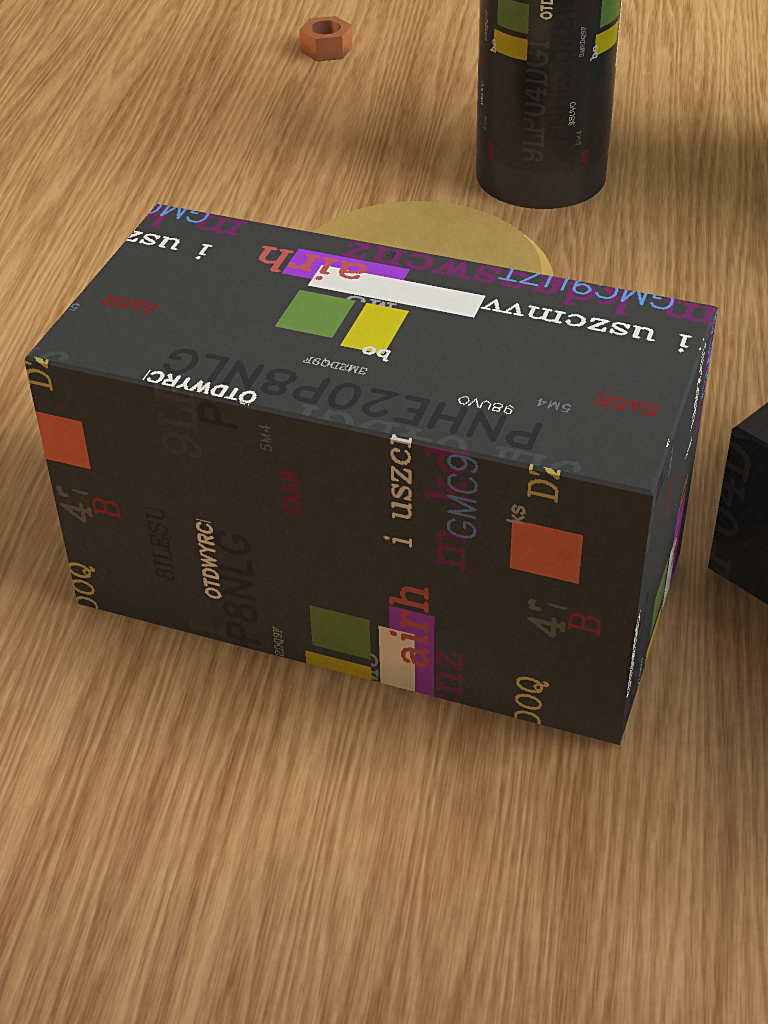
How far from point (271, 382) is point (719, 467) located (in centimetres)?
16.2

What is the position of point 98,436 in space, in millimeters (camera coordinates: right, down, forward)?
(-69, -18, 375)

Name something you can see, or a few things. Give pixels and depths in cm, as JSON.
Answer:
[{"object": "box", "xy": [377, 460], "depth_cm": 34.8}]

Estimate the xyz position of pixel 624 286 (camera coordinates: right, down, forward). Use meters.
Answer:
(0.081, -0.076, 0.528)

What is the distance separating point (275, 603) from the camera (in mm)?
393

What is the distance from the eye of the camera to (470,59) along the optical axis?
65.0 centimetres

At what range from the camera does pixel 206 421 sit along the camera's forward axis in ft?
1.176

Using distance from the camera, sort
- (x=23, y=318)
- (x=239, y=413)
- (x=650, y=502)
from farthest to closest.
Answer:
1. (x=23, y=318)
2. (x=239, y=413)
3. (x=650, y=502)

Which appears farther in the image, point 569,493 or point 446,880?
point 446,880

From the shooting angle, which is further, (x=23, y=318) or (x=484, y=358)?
(x=23, y=318)

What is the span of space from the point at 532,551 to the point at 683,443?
0.048 metres

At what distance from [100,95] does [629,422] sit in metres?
0.366

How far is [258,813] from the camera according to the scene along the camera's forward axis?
37.2 centimetres

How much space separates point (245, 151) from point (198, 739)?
0.286m

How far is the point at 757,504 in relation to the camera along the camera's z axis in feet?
1.315

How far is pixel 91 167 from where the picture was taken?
59.1cm

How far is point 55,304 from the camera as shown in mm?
526

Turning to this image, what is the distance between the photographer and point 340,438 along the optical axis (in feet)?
1.140
